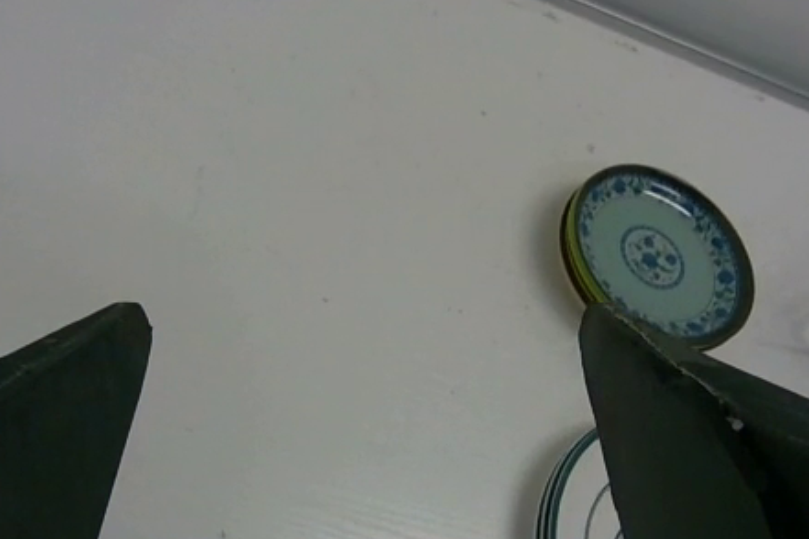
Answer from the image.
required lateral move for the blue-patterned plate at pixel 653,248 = right
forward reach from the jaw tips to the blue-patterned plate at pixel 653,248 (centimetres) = 25
